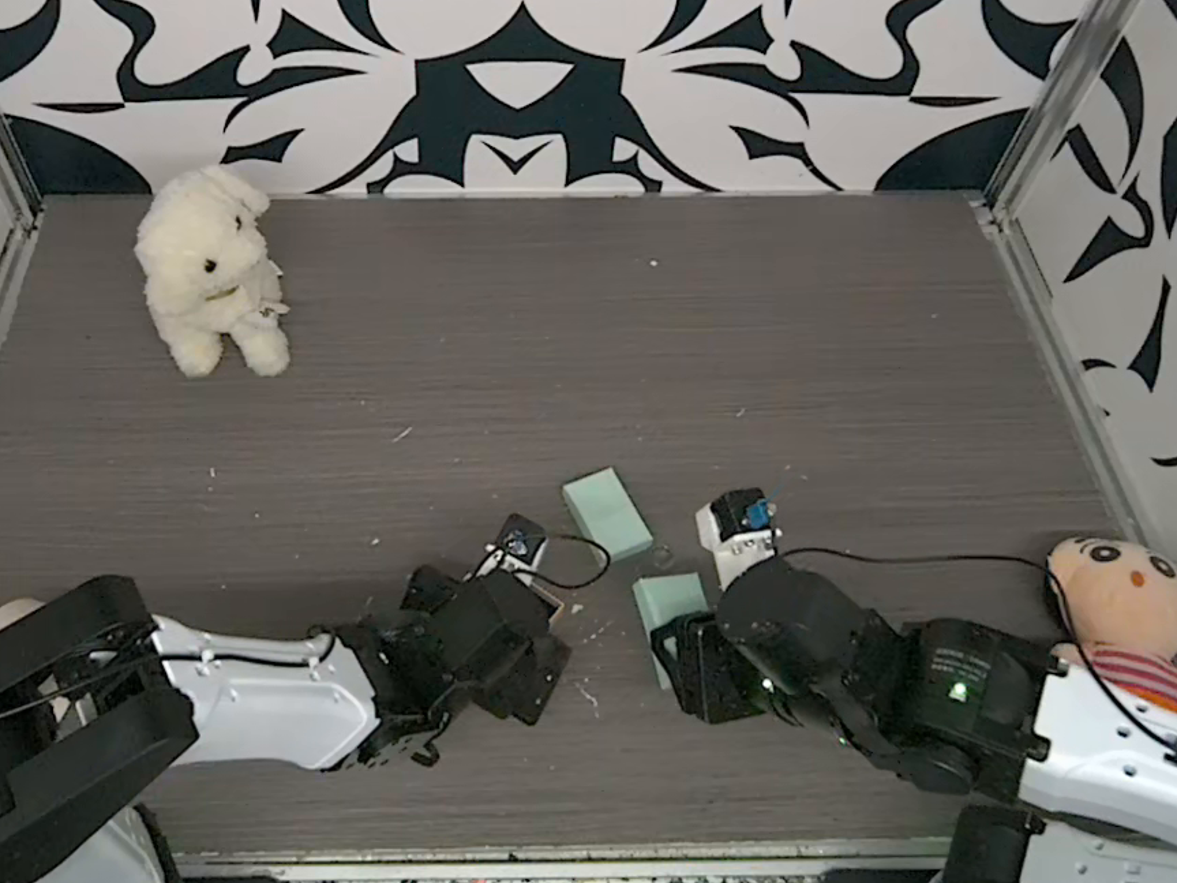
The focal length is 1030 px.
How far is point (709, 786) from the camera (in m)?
0.825
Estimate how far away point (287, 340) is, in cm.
107.8
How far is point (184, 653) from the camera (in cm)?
51.0
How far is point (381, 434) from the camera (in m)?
1.035
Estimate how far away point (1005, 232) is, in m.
1.264
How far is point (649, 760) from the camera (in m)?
0.834
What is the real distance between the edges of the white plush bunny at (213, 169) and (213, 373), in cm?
22.3
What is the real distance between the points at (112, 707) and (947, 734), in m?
0.416
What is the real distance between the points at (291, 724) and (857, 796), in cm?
50.5
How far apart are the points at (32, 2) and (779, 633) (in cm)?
92.7
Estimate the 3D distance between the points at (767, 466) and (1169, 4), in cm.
59.1
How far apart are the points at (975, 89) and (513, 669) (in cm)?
85.9
